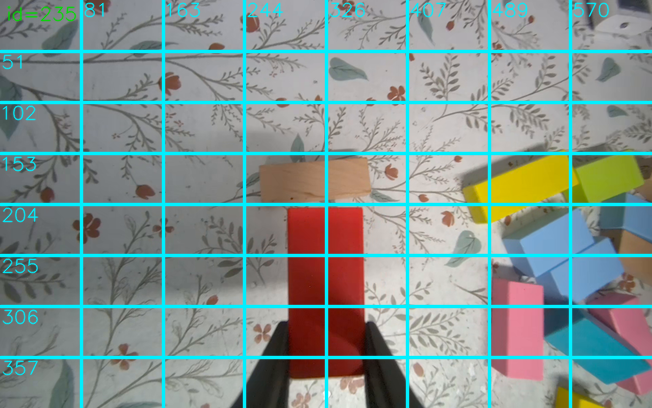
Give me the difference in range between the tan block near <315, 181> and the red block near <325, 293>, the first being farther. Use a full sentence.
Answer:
Relative to the red block near <325, 293>, the tan block near <315, 181> is further back by 71 millimetres.
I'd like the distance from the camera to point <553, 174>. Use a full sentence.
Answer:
The depth of point <553, 174> is 180 millimetres.
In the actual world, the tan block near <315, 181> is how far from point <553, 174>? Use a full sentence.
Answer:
The distance separating the tan block near <315, 181> and point <553, 174> is roughly 189 millimetres.
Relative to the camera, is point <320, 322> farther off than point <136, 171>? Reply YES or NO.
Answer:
NO.
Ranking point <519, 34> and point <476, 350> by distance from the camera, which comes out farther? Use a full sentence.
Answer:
Of the pair point <519, 34> and point <476, 350>, the one farther out is point <519, 34>.
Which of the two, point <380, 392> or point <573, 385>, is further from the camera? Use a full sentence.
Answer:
Of point <380, 392> and point <573, 385>, the one sitting further away is point <573, 385>.
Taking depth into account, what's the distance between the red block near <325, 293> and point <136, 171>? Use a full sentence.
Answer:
The straight-line distance between the red block near <325, 293> and point <136, 171> is 154 millimetres.
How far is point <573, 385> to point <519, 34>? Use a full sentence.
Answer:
The real-world distance between point <573, 385> and point <519, 34> is approximately 279 millimetres.
